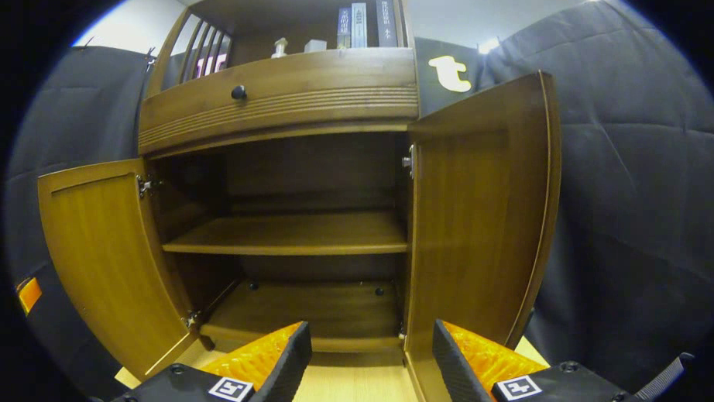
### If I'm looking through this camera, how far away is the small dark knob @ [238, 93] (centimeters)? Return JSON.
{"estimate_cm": 33.5}

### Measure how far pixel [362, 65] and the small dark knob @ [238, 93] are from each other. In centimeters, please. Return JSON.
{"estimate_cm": 20.1}

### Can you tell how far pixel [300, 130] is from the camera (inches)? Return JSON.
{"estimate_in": 14.3}

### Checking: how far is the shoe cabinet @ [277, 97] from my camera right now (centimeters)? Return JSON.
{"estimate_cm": 35.0}

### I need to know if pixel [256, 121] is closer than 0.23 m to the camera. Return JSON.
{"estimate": false}

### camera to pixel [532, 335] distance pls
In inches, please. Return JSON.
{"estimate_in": 26.3}

